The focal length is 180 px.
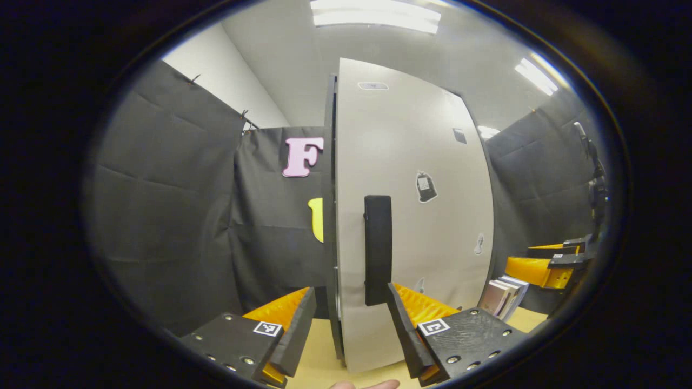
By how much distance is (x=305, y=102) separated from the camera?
2.464 meters

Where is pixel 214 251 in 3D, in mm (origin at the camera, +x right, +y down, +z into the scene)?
(-681, 321, 670)

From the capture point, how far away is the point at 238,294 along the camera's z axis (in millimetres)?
719

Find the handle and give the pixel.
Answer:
(377, 248)

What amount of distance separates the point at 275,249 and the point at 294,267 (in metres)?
0.147

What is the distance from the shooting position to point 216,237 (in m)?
0.708

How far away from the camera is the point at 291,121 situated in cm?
298.0

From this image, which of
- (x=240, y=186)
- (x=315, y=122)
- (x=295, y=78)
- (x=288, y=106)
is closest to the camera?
(x=240, y=186)

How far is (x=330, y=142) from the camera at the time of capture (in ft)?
0.978

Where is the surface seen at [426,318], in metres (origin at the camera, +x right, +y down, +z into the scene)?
(0.049, 0.083, 0.071)

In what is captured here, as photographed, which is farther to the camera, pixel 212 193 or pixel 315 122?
pixel 315 122

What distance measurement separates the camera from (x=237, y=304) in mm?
650

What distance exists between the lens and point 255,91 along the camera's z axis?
5.395 feet

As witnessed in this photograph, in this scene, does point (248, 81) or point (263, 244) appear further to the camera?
point (248, 81)

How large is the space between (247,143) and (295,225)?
29.40 inches

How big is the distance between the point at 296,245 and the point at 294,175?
46.8 cm

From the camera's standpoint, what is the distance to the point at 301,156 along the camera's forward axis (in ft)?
3.504

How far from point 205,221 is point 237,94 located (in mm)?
1573
